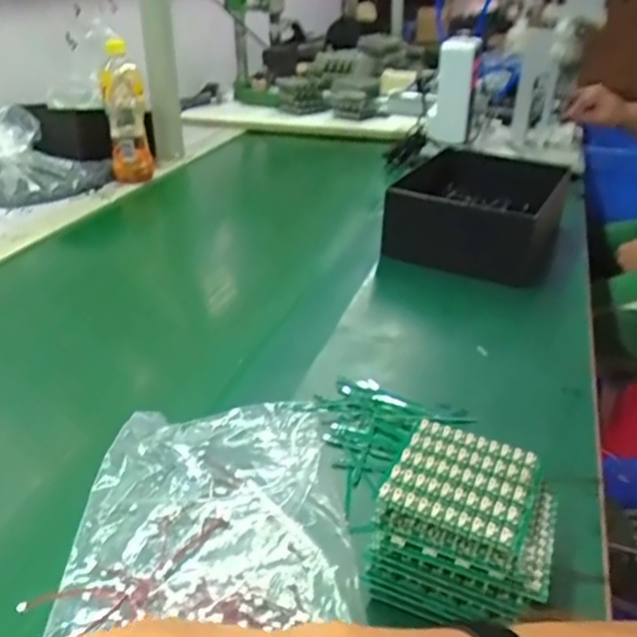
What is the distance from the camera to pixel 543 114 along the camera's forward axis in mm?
1215

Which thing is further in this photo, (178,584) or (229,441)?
(229,441)

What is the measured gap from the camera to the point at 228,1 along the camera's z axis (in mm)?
1636

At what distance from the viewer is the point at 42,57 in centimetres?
134.1

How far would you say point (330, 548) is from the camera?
16.10 inches

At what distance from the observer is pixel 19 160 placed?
3.431ft

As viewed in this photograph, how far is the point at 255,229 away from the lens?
1.721 meters

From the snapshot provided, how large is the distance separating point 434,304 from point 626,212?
1.712m

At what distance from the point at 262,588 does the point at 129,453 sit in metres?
0.152

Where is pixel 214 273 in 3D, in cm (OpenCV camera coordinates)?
(-29.5, -12.8, 184.2)

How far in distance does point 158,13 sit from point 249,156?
50.5cm

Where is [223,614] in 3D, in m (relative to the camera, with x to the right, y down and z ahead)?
(-0.051, 0.159, 0.351)

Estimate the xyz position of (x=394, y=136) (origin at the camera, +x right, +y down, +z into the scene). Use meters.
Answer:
(0.164, -0.392, 1.402)

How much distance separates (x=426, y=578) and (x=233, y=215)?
1.461 m

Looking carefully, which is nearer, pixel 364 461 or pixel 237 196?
pixel 364 461

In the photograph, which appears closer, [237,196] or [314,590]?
[314,590]

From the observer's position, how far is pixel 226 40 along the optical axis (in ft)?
5.789

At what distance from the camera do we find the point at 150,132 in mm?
1182

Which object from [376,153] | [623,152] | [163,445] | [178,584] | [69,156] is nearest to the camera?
[178,584]

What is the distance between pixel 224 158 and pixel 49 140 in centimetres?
58.2

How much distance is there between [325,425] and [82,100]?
90.4cm

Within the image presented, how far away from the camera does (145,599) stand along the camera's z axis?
37.1 centimetres

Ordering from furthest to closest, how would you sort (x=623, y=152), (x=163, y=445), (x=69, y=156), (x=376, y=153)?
(x=623, y=152) > (x=376, y=153) > (x=69, y=156) > (x=163, y=445)
